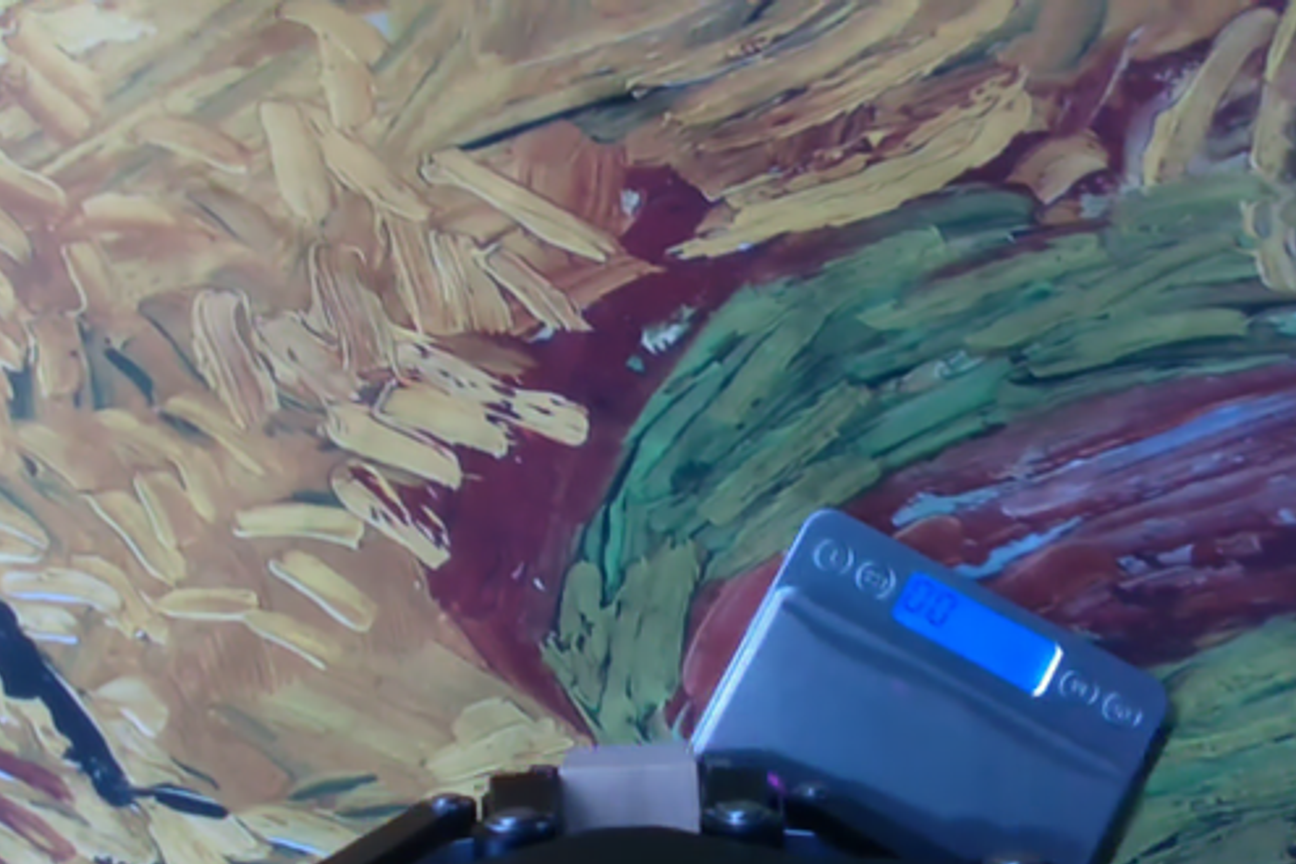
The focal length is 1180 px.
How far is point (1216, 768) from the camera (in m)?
0.318
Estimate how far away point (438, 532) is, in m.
0.328
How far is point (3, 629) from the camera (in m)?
0.329
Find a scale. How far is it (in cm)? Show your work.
Pixel: (907, 692)
Edges: (753, 626), (1121, 810)
Size in pixels = sqrt((1121 - 753)^2 + (810 - 626)^2) = 411 px
True size ≈ 10.5 cm
Distance = focal length * true size / size in pixels = 1180 * 10.5 / 411 = 30.1 cm
